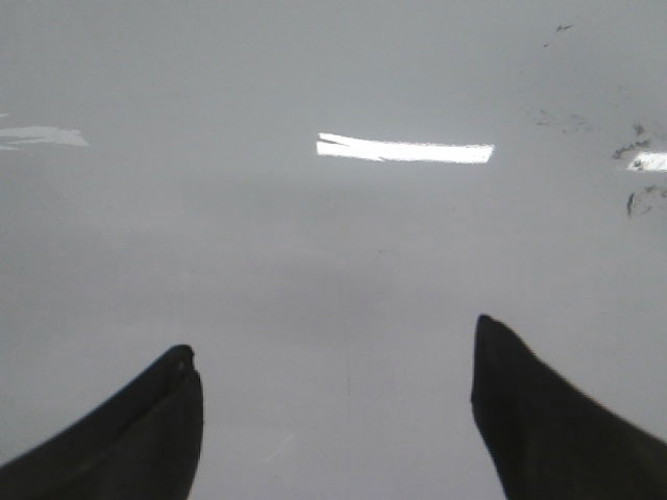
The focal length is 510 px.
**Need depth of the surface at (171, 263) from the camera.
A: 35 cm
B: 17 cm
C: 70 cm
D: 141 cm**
A

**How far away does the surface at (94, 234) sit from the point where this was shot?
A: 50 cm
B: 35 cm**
B

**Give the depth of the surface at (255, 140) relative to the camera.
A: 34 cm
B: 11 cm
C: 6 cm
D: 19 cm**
A

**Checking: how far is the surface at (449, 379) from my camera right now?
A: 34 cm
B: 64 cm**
A

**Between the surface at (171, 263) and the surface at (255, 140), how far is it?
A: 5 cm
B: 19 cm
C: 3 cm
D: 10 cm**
D

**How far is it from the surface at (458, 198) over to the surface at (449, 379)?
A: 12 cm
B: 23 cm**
A

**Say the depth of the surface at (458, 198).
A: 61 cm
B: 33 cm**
B

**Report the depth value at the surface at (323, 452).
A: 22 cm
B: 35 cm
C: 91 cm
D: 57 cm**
B

